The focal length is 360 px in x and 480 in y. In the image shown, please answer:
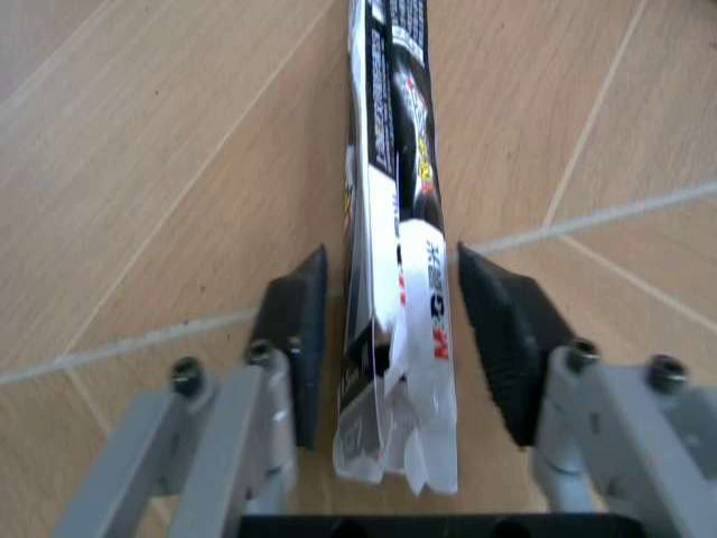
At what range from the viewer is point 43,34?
24.9cm

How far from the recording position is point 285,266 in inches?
6.44

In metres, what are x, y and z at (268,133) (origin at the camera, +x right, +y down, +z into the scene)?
(-0.047, -0.055, 0.192)

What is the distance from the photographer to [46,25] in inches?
9.92

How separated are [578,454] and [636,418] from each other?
22 mm

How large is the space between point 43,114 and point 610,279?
1.032 feet

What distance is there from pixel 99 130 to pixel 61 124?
0.03 m

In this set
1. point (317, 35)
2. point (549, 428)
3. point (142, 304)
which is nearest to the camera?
point (549, 428)

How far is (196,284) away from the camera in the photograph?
16.7cm

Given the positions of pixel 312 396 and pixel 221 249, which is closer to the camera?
pixel 312 396

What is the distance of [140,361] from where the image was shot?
15.8cm

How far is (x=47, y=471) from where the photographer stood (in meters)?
0.15

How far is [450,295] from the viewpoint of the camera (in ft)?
0.50

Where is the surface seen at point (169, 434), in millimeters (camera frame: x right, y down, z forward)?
(-42, 27, 80)

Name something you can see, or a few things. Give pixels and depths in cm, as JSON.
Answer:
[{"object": "thin stick wrapper", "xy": [394, 240], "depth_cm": 12.2}]

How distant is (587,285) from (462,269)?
54 mm

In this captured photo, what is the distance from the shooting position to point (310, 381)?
0.10 m
